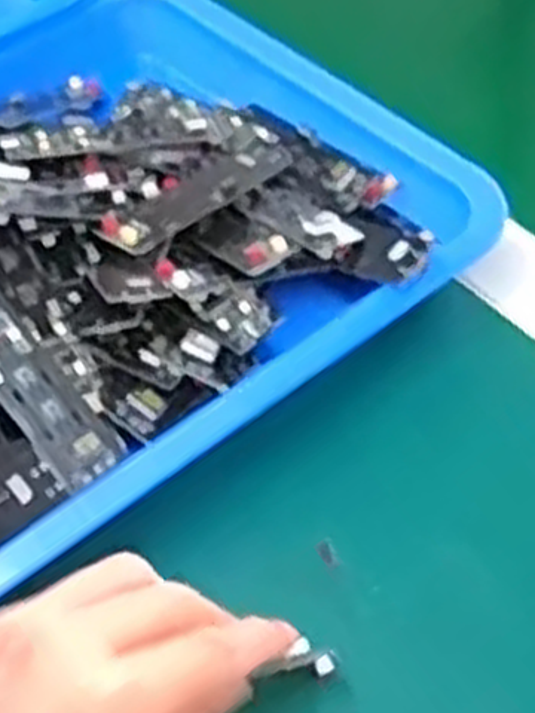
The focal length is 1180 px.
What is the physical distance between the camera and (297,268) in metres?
0.462

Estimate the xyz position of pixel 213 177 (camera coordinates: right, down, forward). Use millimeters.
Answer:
(-22, -71, 479)

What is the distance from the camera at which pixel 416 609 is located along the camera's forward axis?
1.288ft

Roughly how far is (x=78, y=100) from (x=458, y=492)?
0.291m

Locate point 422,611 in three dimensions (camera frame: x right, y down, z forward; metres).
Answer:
(0.052, 0.086, 0.392)

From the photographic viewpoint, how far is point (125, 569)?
335mm

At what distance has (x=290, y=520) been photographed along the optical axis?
407mm

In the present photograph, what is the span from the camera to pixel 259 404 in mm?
415

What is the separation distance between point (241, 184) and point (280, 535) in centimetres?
15.1

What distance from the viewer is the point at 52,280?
438mm

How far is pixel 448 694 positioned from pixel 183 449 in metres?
0.119

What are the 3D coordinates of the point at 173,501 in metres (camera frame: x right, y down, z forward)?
(-0.032, 0.050, 0.401)

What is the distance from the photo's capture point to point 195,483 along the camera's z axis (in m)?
0.405

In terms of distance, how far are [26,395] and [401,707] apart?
16.3 centimetres

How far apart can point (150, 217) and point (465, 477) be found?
0.160m

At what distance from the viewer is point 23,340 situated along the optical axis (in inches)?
16.22

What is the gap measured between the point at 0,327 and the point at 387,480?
145mm

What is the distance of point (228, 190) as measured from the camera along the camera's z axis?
0.475 m
